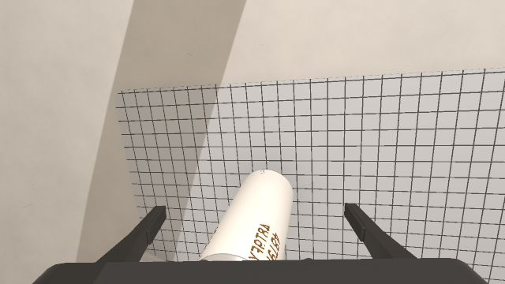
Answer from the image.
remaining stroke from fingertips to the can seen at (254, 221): 30 mm
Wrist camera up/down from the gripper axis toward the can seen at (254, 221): down
